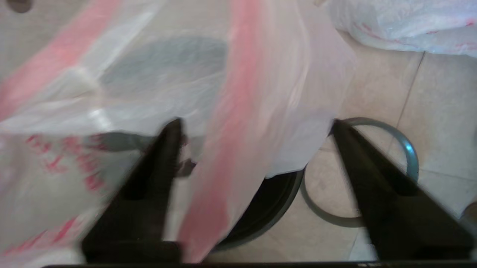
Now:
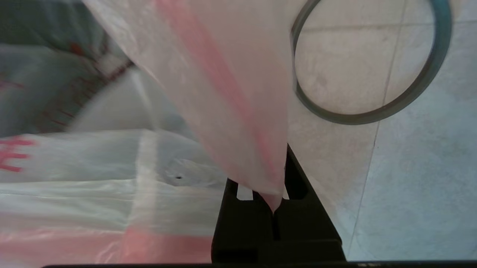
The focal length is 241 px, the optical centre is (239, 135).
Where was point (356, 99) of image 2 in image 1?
[345, 206]
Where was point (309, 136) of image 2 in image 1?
[303, 226]
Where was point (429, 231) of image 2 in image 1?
out of view
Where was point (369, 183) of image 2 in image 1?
out of view
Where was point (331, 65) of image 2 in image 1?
[331, 177]
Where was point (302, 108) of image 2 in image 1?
[303, 202]
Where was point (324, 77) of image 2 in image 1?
[324, 184]
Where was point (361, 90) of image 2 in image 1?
[350, 199]
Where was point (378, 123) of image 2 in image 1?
[359, 228]
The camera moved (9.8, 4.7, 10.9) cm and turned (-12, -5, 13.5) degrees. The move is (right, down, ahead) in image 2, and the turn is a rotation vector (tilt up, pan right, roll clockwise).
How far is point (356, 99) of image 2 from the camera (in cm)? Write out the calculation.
Match in image 1: (345, 206)
Lens distortion: small
Corrected for the turn = (345, 206) rotated by (12, 5, -13.5) degrees = (376, 127)
Disparity in y = 127 - 99 = 28 px
Pixels from centre = 127 - 135 = -8 px
Depth = (focal length · move down - pixels from centre · move ahead) / disparity = (241 · 4.7 - (-8) · 10.9) / 28 = (1132.7 - (-87.2)) / 28 = 1219.9 / 28 = 43.6 cm
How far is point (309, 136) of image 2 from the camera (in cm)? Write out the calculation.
Match in image 1: (303, 226)
Lens distortion: small
Corrected for the turn = (303, 226) rotated by (12, 5, -13.5) degrees = (336, 155)
Disparity in x = 336 - 309 = 27 px
Pixels from centre = 336 - 239 = 97 px
Depth = (focal length · move right - pixels from centre · move ahead) / disparity = (241 · 9.8 - 97 · 10.9) / 27 = (2361.8 - 1057.3) / 27 = 1304.5 / 27 = 48.3 cm
